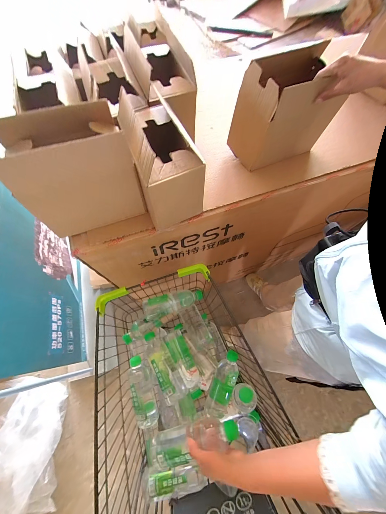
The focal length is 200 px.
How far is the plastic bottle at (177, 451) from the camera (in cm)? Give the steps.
Opposite edges: (147, 455), (238, 429)
Physical span ~ 20.6 cm
Apparent span = sqrt((238 - 147)**2 + (455 - 429)**2) = 95 px
Distance from the camera = focal length * physical span / apparent span = 200 * 20.6 / 95 = 43.4 cm
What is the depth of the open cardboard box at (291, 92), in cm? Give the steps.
Opposite edges: (362, 35), (247, 170)
Physical span ~ 47.8 cm
Apparent span = sqrt((362 - 247)**2 + (170 - 35)**2) = 177 px
Distance from the camera = focal length * physical span / apparent span = 200 * 47.8 / 177 = 54.0 cm
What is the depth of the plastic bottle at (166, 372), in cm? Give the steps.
Opposite edges: (149, 332), (177, 401)
Physical span ~ 22.7 cm
Apparent span = sqrt((177 - 149)**2 + (401 - 332)**2) = 74 px
Distance from the camera = focal length * physical span / apparent span = 200 * 22.7 / 74 = 61.4 cm
